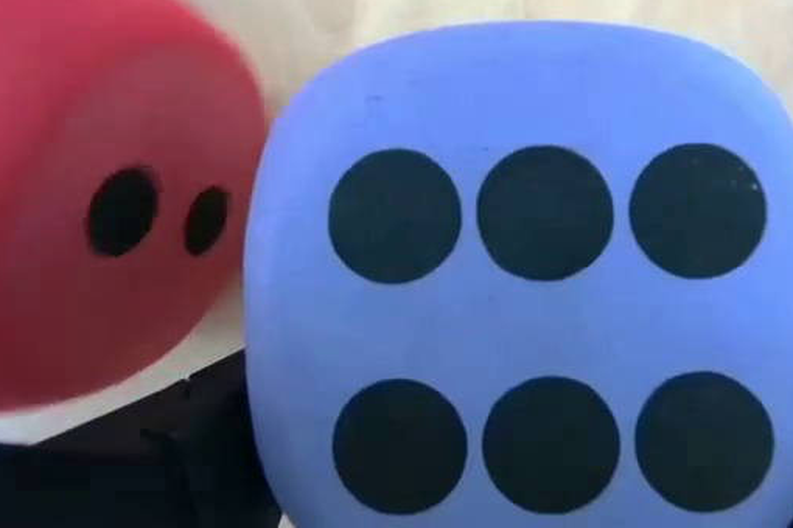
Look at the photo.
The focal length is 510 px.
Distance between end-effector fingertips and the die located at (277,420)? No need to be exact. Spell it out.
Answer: Six centimetres.
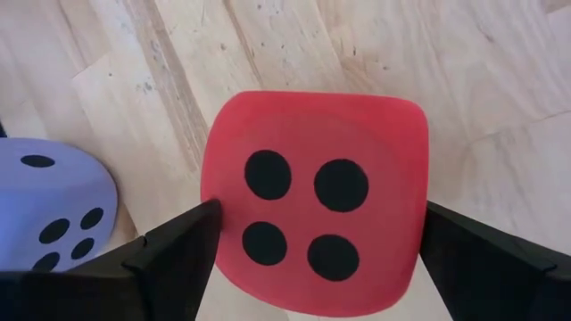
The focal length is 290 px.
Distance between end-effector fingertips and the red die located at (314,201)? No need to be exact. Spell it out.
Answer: Two centimetres.
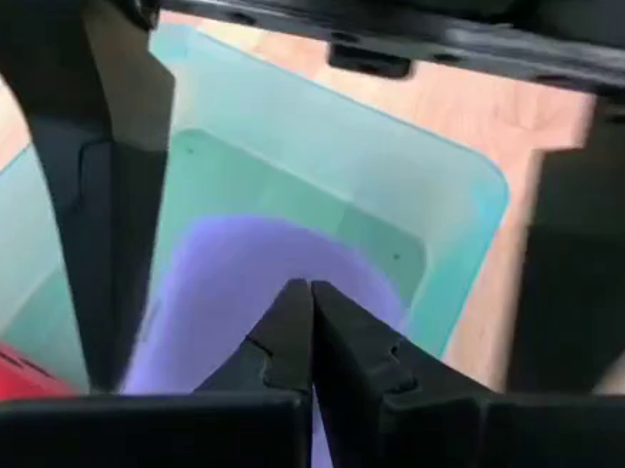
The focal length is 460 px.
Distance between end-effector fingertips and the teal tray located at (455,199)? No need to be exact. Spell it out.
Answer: Eighteen centimetres.
